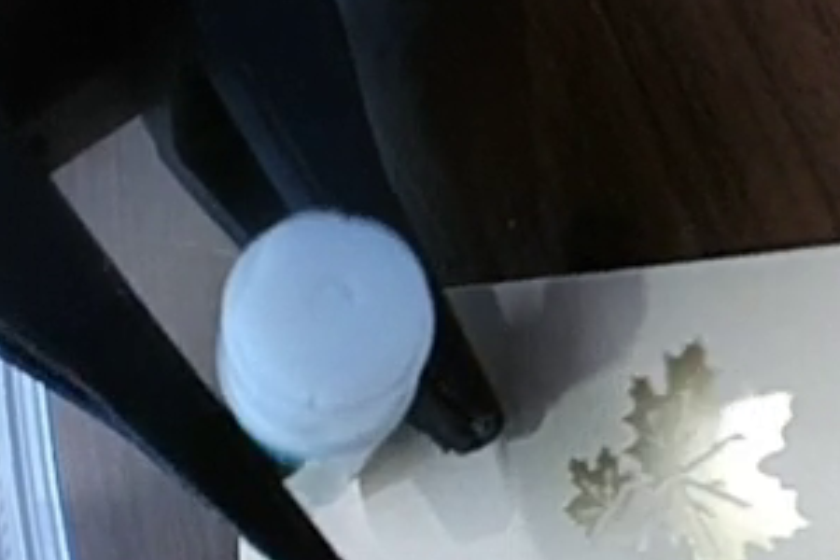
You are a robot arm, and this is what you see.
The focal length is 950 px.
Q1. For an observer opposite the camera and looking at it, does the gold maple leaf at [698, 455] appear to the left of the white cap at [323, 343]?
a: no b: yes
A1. b

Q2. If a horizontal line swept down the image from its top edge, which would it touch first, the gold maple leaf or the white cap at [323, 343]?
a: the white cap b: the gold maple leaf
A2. a

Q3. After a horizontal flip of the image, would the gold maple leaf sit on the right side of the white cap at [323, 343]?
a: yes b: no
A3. b

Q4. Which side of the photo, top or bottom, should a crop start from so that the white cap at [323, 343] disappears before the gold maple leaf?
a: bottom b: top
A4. b

